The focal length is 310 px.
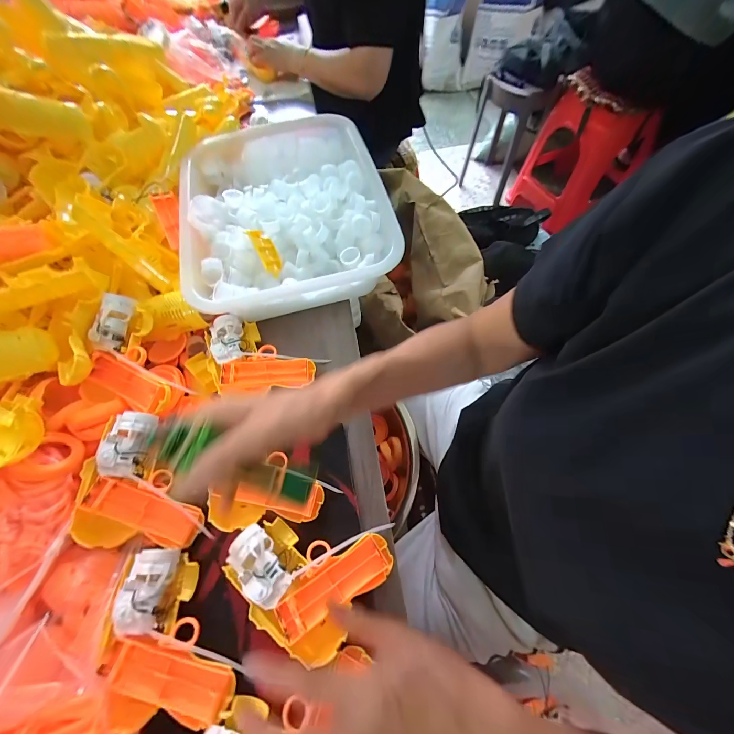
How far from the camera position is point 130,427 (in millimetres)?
345

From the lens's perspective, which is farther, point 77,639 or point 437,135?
point 437,135

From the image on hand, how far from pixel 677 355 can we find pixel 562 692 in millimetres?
572

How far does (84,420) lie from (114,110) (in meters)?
0.508

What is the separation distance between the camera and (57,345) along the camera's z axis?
368 millimetres

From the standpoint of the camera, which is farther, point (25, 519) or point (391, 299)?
point (391, 299)

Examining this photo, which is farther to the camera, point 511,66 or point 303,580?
point 511,66

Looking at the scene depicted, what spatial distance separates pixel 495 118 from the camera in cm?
146.6

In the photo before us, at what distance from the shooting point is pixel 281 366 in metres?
0.423

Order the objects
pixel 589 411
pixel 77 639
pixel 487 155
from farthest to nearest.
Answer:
pixel 487 155, pixel 77 639, pixel 589 411

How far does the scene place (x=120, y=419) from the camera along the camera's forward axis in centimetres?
34.9

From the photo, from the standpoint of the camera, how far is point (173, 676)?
0.288 m

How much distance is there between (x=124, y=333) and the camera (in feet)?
1.264

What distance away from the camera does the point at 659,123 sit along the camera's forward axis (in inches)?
39.60

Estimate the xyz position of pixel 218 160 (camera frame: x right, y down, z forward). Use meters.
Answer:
(-0.258, -0.359, 0.544)

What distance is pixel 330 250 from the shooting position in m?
0.482

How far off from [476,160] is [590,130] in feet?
2.006

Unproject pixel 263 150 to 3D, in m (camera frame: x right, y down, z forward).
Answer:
(-0.180, -0.376, 0.544)

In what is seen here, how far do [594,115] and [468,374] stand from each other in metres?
1.306

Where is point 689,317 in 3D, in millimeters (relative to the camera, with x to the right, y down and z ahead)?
(160, -24, 156)

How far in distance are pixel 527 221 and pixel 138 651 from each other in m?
1.061

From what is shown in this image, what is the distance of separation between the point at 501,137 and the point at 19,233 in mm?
1860

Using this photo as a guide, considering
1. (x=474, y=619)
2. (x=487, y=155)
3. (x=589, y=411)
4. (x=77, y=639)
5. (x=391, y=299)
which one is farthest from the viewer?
(x=487, y=155)
